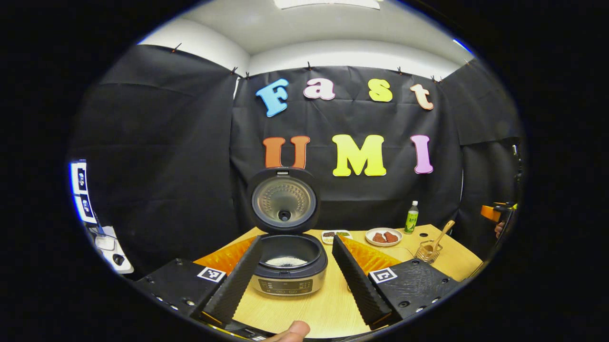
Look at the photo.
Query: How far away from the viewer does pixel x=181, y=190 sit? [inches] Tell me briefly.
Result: Depth: 27.2 inches.
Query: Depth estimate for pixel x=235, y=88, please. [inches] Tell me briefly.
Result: That's 40.3 inches.
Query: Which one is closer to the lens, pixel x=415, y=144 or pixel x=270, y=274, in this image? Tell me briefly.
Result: I'd say pixel x=270, y=274.
